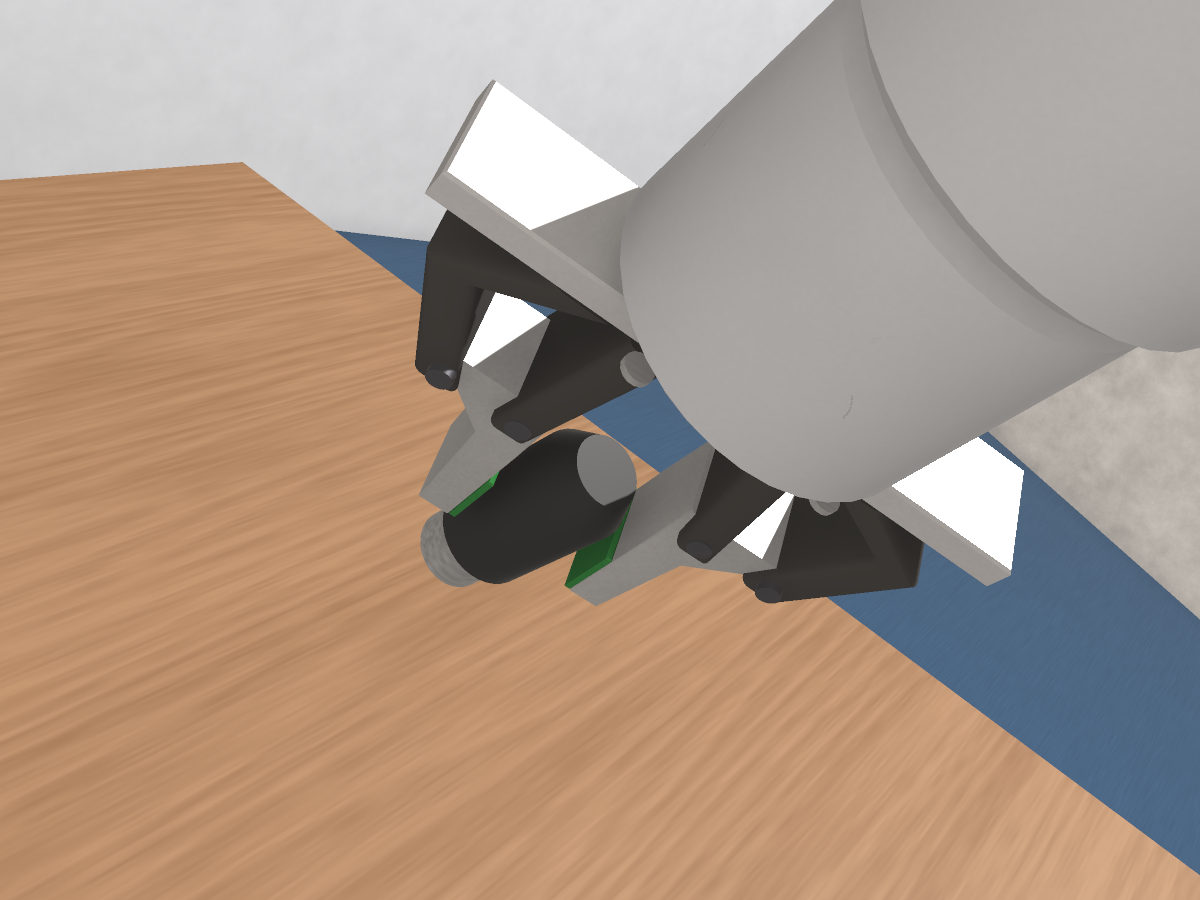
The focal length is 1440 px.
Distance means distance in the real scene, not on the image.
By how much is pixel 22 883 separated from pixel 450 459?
13.5 centimetres

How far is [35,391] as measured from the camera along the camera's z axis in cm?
42.9

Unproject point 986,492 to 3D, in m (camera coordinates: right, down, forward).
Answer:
(0.061, 0.007, 0.227)

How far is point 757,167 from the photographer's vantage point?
173mm

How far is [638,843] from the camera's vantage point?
1.237ft

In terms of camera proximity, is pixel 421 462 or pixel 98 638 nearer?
pixel 98 638

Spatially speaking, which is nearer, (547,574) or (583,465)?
(583,465)

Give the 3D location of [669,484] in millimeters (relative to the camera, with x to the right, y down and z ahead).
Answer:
(12, 6, 252)

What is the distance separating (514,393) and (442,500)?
0.036m

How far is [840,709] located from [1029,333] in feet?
1.061

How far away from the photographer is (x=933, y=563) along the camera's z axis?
2.397 m

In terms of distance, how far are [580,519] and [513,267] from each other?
0.190ft

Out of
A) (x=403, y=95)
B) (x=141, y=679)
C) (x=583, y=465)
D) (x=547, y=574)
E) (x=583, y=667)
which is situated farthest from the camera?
(x=403, y=95)

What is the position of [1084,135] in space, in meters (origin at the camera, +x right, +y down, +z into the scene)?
(0.046, -0.030, 0.138)

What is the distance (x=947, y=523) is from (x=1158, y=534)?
8.889 ft

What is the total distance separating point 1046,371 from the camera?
0.555ft

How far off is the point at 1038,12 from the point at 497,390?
11.2cm

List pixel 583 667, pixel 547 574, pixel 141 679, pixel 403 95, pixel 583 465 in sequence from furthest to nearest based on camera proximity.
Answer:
pixel 403 95 > pixel 547 574 > pixel 583 667 > pixel 141 679 > pixel 583 465

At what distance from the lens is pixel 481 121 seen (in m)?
0.200

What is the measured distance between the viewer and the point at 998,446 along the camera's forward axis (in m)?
2.969

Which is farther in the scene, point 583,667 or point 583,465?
point 583,667

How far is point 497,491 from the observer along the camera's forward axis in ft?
0.839

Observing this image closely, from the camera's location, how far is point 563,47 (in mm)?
2509
